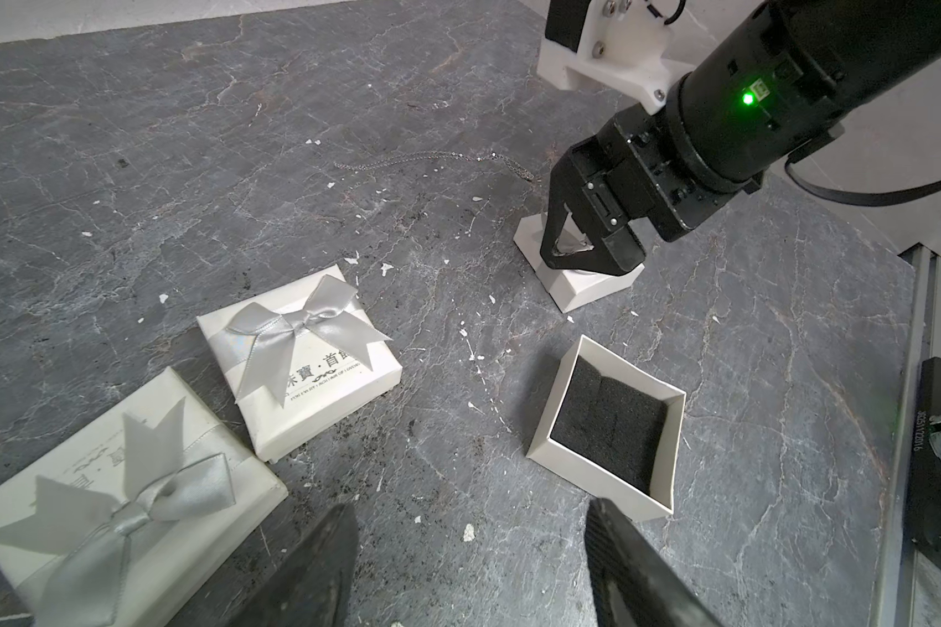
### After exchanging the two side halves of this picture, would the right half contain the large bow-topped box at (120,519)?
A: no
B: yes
B

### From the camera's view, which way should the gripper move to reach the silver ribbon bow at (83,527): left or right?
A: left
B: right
A

